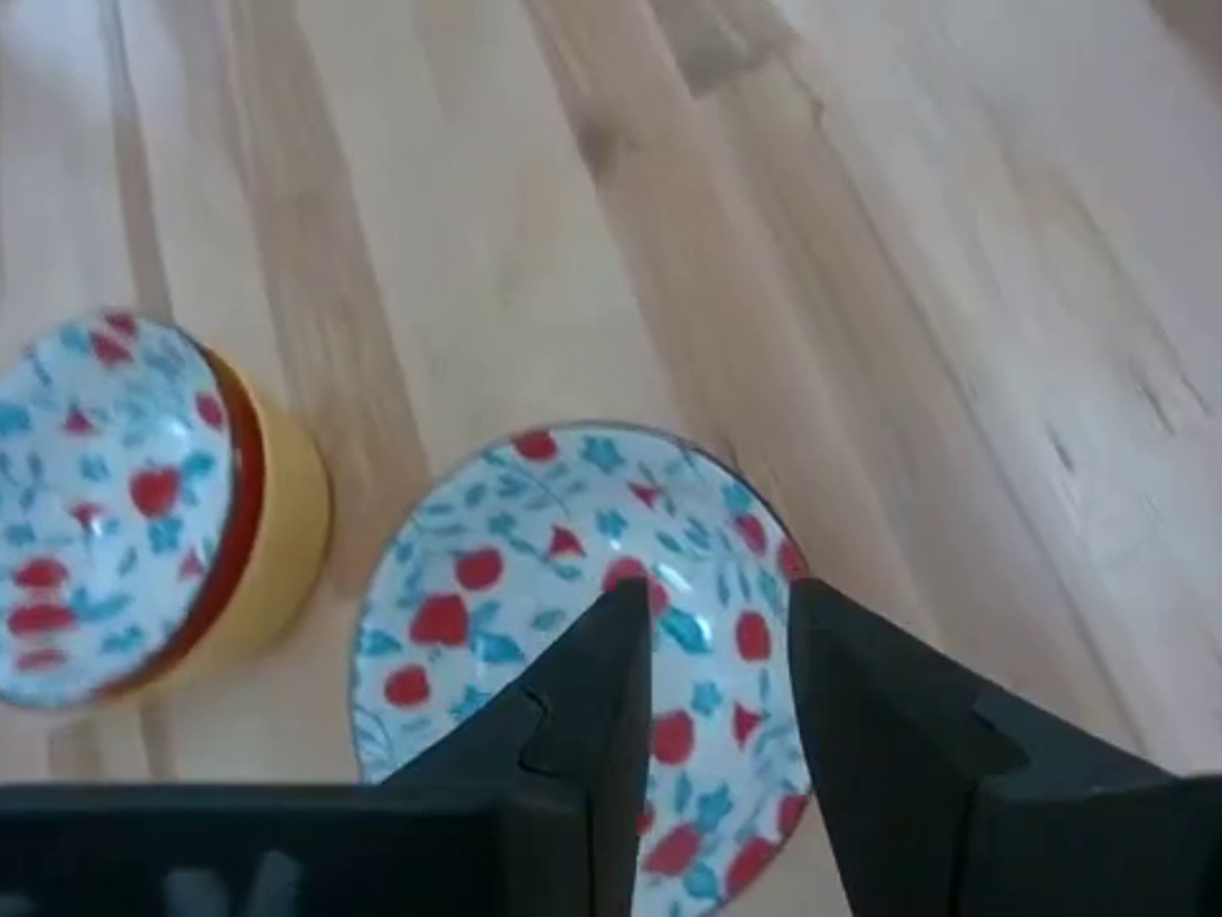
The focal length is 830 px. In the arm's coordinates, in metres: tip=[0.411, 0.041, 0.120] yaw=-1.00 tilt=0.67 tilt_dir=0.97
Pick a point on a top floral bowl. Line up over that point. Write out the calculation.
Top floral bowl: pixel (85, 485)
Spot straight below the gripper: (816, 645)
Gap right in the picture ≈ -0.250 m
Gap up in the picture ≈ 0.055 m
Picture right, in the arm's axes = (cos(yaw), sin(yaw)) = (cos(-1.00), sin(-1.00)) = (0.540, -0.841)
Picture up, in the arm's axes = (-sin(yaw), cos(yaw)) = (0.841, 0.540)
Move = gap right × picture right + gap up × picture up = -0.250 × (0.540, -0.841) + 0.055 × (0.841, 0.540) = (-0.089, 0.240) m
New position = tip + move = (0.411, 0.041) + (-0.089, 0.240) = (0.322, 0.281) m
Length of the move = √((-0.089)² + 0.240²) = 0.256 m
Lined up before moving (within 0.02 m)? 0.256 ≥ 0.02, so no
